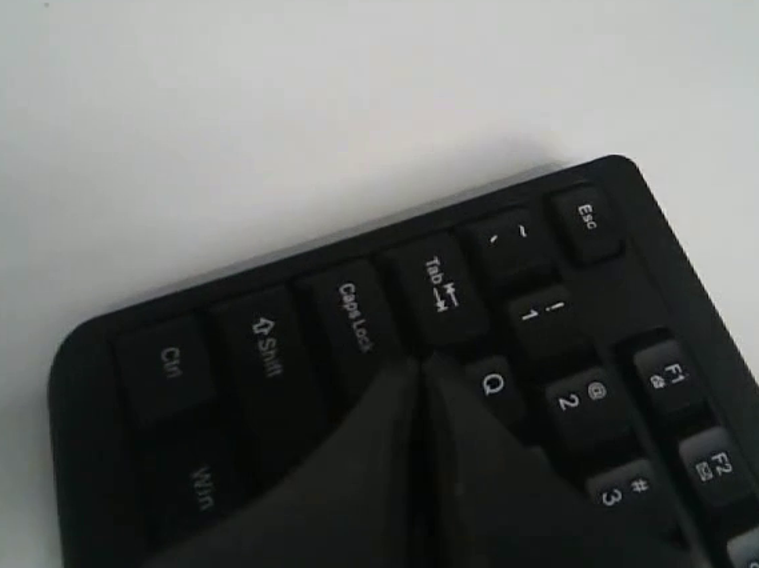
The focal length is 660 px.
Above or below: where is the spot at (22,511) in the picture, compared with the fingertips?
Below.
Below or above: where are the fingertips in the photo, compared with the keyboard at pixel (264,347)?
Below.
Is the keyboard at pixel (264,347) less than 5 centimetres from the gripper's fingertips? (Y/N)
Y.
